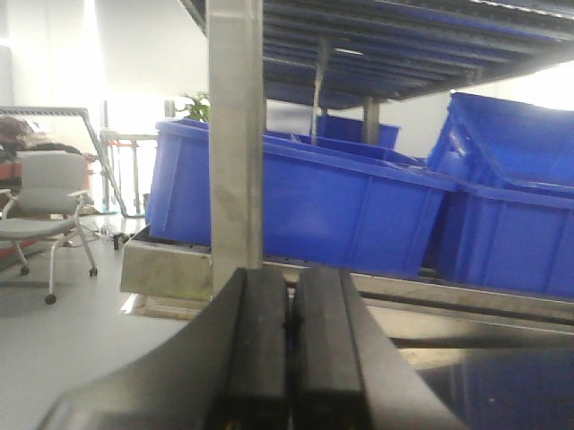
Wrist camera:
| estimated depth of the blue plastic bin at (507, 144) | 94.2 cm |
